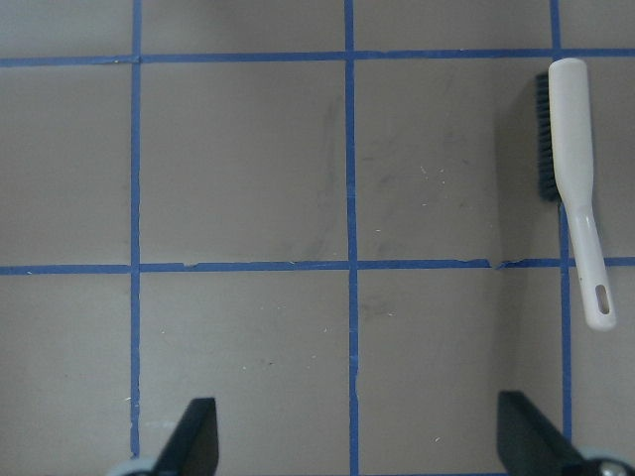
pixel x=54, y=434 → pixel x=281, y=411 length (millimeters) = 254
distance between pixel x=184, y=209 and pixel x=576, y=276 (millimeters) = 443
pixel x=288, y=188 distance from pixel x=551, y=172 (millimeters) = 292
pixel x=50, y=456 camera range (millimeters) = 509
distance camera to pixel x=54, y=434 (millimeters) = 509
